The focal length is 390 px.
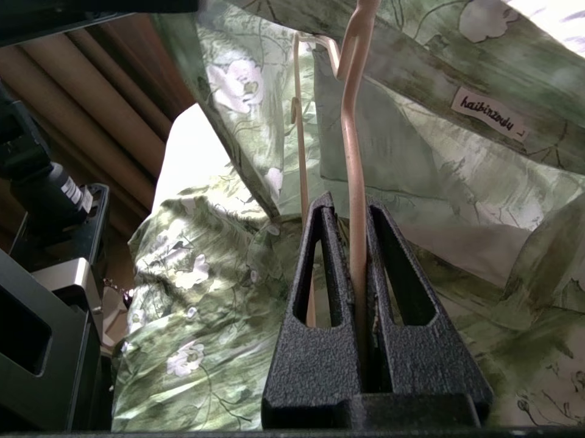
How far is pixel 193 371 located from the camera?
0.391m

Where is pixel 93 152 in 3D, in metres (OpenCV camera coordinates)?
(-0.750, -0.253, 1.526)

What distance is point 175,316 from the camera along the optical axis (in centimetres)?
45.1

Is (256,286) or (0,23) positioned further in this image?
(256,286)

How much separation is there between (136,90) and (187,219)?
1197 millimetres

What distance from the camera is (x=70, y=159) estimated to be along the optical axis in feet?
4.917

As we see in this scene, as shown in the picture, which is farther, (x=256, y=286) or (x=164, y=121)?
(x=164, y=121)

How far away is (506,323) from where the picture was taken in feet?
0.920

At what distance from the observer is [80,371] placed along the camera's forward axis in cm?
50.2

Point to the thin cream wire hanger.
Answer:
[355,152]

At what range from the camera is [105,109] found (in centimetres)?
148.9

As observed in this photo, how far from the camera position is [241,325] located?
0.399 metres

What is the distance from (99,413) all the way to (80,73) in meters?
1.276

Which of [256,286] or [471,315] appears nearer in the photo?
[471,315]

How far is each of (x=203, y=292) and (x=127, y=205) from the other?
4.562 ft

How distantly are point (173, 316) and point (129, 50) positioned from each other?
1.377 meters

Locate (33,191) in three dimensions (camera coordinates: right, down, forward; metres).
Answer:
(-0.427, -0.045, 0.671)

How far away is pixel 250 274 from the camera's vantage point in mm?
437
